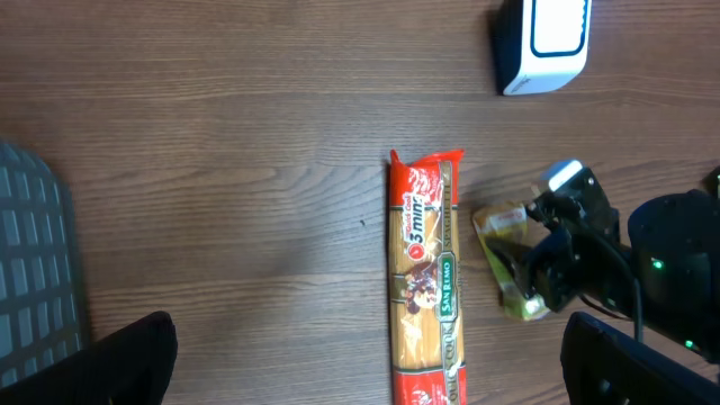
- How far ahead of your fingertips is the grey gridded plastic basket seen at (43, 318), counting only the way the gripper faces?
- 5.6 in more.
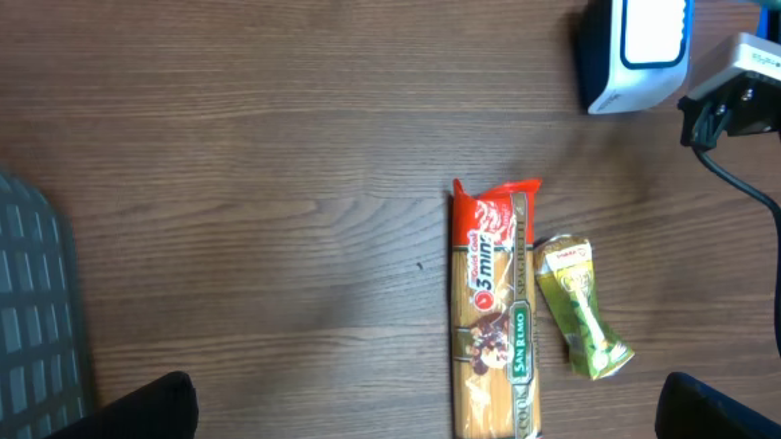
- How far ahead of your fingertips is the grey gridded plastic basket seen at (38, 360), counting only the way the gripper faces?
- 5.9 in more.
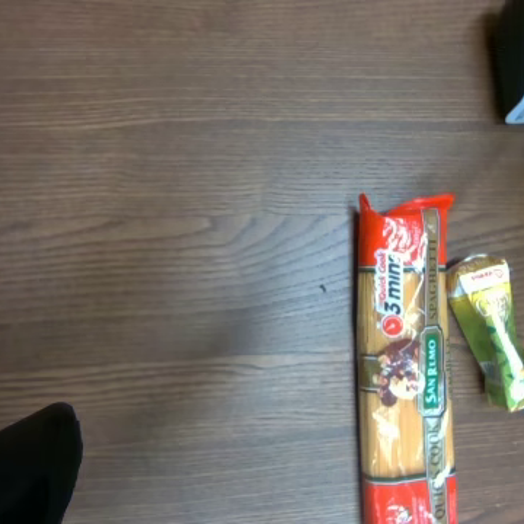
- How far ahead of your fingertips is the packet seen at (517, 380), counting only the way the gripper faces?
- 9.6 in more.
